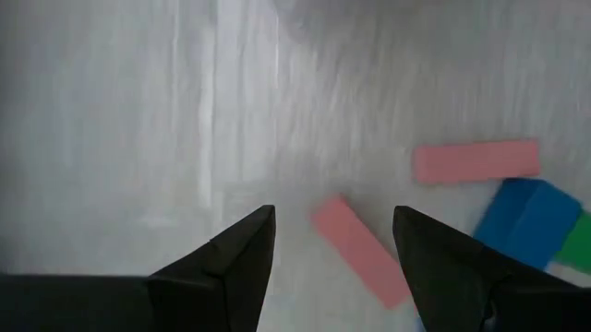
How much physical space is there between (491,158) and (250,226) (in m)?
0.165

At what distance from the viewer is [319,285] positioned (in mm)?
197

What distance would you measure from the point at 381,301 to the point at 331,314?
0.036m

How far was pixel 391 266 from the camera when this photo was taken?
0.182 metres

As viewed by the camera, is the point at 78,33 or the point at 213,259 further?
the point at 78,33

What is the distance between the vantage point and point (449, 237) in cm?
7.7

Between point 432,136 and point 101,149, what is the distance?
8.57 inches

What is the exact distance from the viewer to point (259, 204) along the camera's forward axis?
0.196 meters

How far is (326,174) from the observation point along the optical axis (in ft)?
0.645

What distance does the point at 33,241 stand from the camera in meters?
0.192

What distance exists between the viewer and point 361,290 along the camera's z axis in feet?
0.650

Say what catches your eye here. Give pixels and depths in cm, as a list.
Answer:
- blue block (528, 219): 16.8 cm

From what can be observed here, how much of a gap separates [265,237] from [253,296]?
17 millimetres

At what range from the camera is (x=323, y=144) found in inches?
7.73

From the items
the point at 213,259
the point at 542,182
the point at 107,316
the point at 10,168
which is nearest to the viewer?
the point at 107,316

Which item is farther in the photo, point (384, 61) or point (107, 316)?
point (384, 61)

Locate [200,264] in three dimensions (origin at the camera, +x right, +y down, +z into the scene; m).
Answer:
(-0.021, 0.021, 0.065)

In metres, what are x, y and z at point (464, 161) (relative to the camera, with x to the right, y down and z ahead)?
(0.102, -0.004, 0.183)
